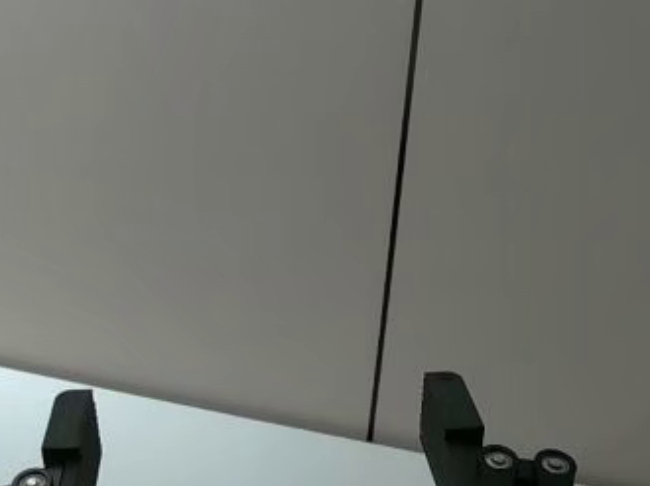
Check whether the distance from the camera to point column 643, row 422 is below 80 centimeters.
yes
